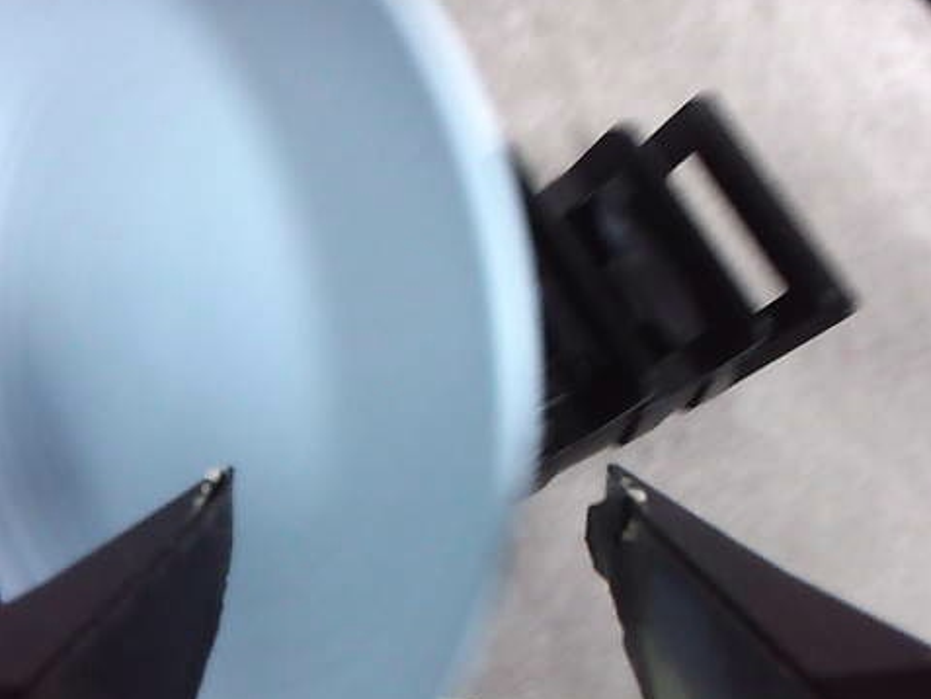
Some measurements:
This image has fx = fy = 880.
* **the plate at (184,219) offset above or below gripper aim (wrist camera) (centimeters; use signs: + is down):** -2.3
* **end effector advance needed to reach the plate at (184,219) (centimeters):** 8.0
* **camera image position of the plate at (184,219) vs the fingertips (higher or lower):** higher
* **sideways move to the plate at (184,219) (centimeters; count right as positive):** -5.3
